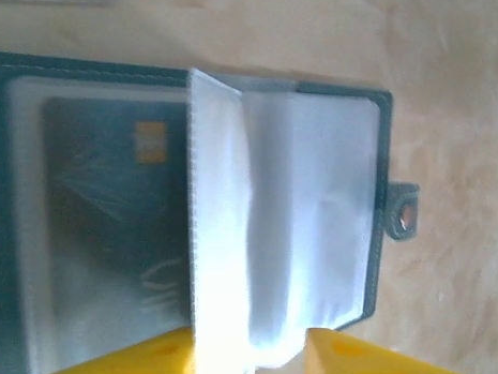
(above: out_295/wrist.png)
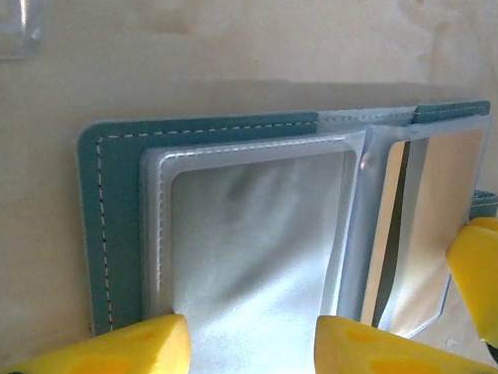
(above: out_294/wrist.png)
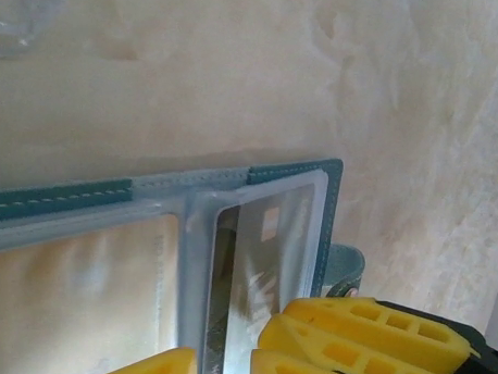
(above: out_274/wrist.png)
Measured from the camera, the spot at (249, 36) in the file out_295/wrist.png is 13.7 cm away.
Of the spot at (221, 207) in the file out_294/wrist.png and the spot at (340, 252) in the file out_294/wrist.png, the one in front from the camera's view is the spot at (221, 207) in the file out_294/wrist.png.
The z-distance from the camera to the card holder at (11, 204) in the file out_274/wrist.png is 8.6 cm.
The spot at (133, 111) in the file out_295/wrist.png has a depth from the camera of 10.7 cm.
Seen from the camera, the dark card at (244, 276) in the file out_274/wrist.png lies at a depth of 13.6 cm.
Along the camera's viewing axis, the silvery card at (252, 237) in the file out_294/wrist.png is 10.1 cm out.
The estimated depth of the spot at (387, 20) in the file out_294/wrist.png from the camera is 12.2 cm.
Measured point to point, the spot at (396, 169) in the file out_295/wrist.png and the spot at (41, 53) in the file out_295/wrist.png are 15.9 cm apart.
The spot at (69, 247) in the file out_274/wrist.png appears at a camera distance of 9.1 cm.
